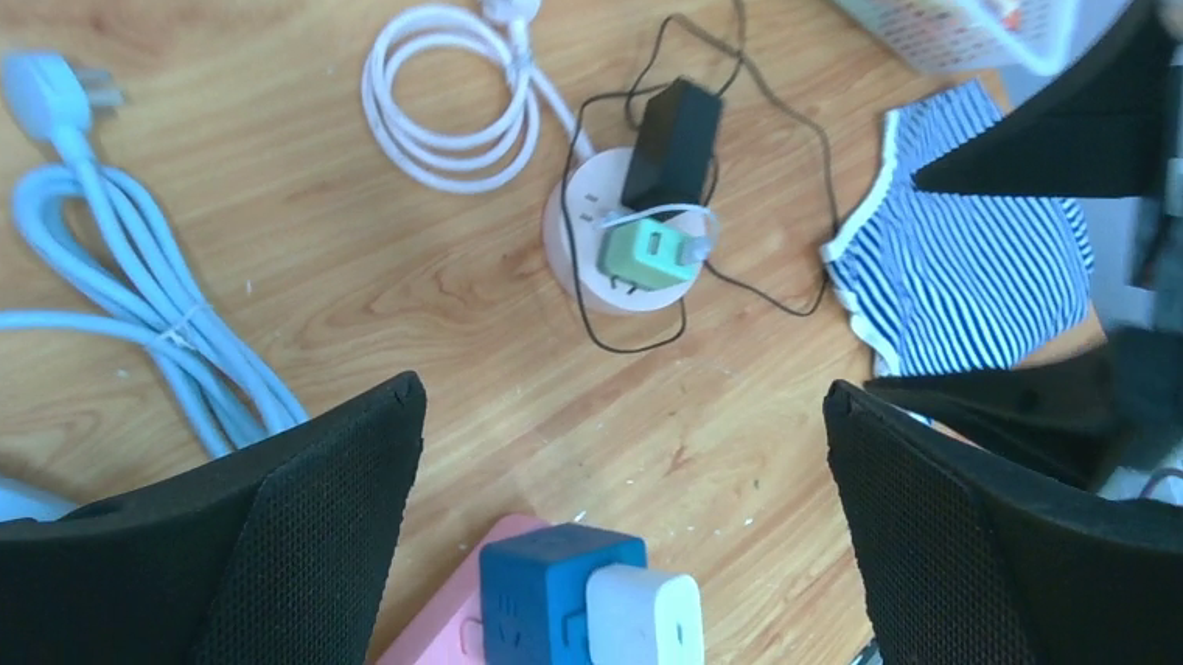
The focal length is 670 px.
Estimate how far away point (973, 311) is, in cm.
56.4
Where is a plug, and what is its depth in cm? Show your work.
Position in the image: (55, 94)
Opposite edges: (2, 70), (91, 120)
Apparent size = √((91 − 2)² + (120 − 70)²) = 102 px
Actual size ≈ 4.1 cm
Distance = focal length × actual size / apparent size = 670 × 4.1 / 102 = 26.9 cm
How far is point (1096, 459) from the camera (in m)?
0.20
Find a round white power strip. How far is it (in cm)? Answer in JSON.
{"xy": [613, 295], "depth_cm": 39.4}
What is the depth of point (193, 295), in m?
0.30
